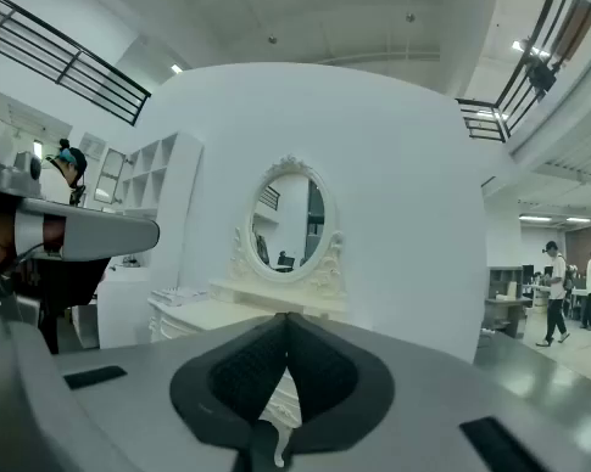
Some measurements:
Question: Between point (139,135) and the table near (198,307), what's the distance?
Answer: ~257.3 cm.

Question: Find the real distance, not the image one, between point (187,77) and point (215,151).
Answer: ~163.4 cm.

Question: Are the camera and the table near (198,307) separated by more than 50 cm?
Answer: Yep.

